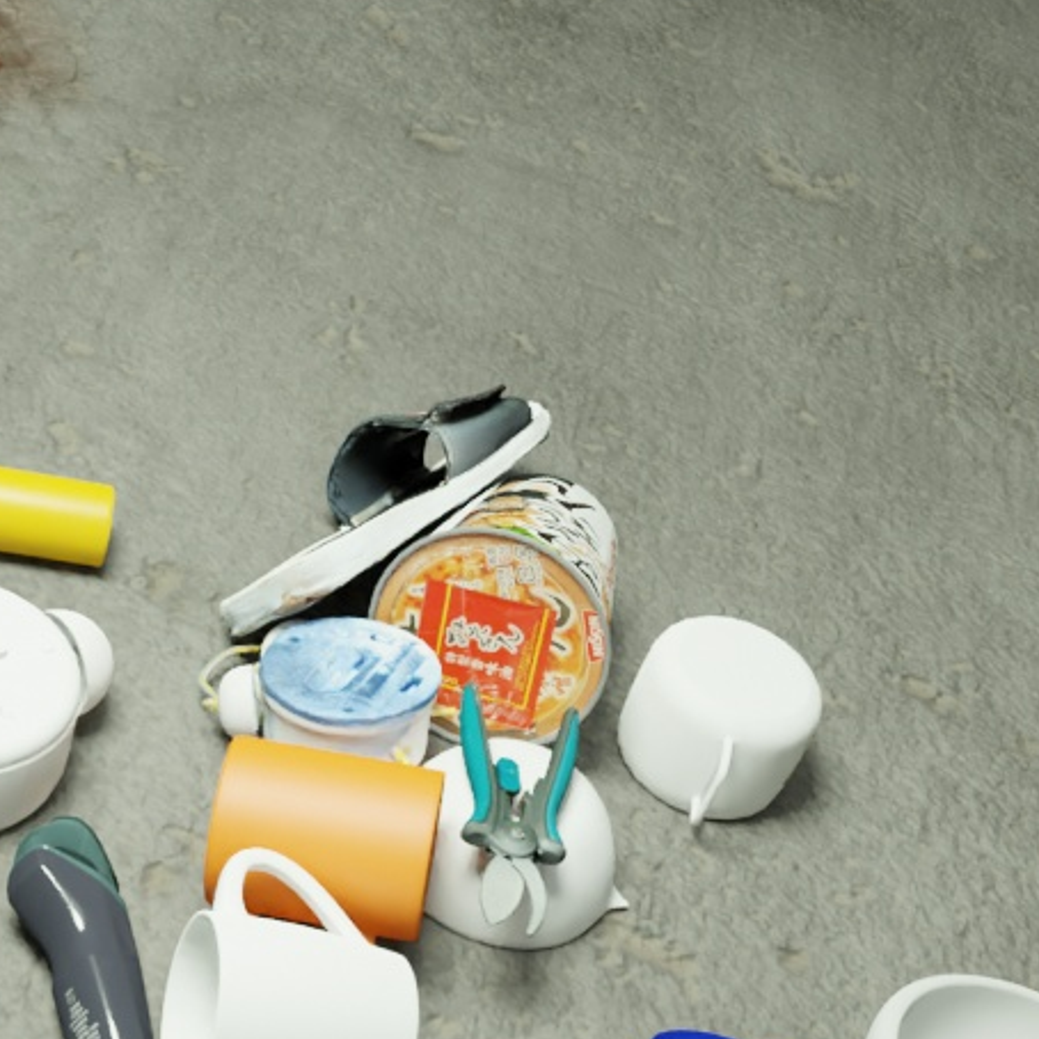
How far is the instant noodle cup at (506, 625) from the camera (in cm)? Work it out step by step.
Opposite edges: (525, 476), (525, 740)
True size ≈ 13.7 cm
Apparent size = 740 − 476 = 264 px
Focal length ≈ 2100 px
Depth = focal length × true size / apparent size = 2100 × 13.7 / 264 = 109.0 cm
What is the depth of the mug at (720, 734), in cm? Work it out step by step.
Opposite edges: (772, 632), (665, 802)
True size ≈ 10.4 cm
Apparent size = √((772 − 665)² + (802 − 632)²) = 201 px
Depth = focal length × true size / apparent size = 2100 × 10.4 / 201 = 108.7 cm
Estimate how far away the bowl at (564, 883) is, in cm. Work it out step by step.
Opposite edges: (522, 740), (522, 951)
True size ≈ 10.1 cm
Apparent size = 951 − 740 = 211 px
Depth = focal length × true size / apparent size = 2100 × 10.1 / 211 = 100.5 cm
